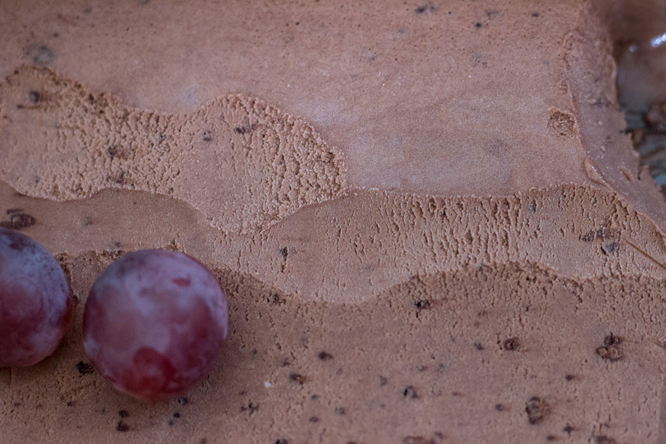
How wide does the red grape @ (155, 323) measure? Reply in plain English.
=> Around 0.9 in across.
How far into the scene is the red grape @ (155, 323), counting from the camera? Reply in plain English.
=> The red grape @ (155, 323) sits about 5.0 in away.
